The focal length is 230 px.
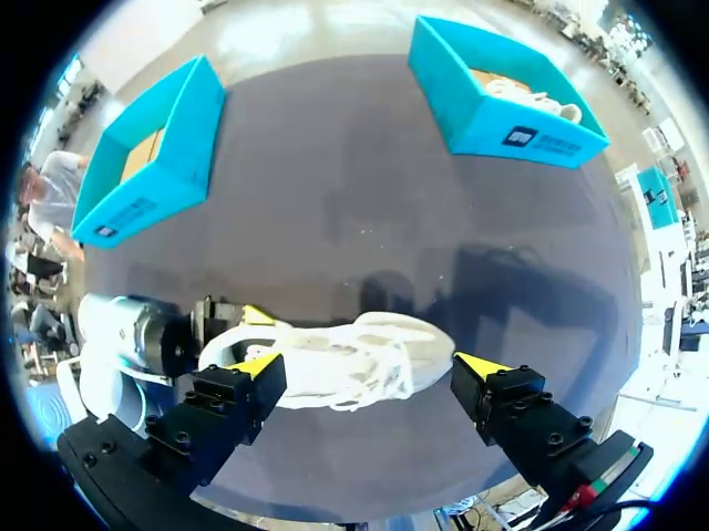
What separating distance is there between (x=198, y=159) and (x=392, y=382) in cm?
42.7

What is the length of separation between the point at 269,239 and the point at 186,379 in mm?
287

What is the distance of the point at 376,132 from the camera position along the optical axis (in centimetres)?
33.2

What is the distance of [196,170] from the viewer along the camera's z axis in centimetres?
27.1

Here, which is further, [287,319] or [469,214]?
[469,214]

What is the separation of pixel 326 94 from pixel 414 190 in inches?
10.32

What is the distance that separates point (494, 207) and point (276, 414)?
46.1 centimetres

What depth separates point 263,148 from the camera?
0.321 meters

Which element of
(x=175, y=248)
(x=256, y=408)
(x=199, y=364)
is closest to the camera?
(x=256, y=408)

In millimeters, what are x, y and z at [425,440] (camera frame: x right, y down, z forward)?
(85, 257, 279)

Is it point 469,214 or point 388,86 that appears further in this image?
point 388,86

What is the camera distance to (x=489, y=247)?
31.7 cm

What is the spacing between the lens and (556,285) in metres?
0.317

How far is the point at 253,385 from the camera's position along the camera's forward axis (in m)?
0.073

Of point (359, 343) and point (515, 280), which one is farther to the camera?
point (515, 280)

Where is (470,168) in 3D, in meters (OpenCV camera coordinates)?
(0.164, -0.169, 0.331)

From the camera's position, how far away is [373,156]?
0.326m

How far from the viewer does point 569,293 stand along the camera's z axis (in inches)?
12.47

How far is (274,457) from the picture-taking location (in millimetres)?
264

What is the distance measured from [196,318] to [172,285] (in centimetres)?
13.5

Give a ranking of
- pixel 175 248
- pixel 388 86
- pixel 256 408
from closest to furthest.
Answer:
pixel 256 408, pixel 175 248, pixel 388 86

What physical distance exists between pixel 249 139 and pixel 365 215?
0.841 ft

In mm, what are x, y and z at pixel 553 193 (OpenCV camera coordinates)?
(364, -157, 338)
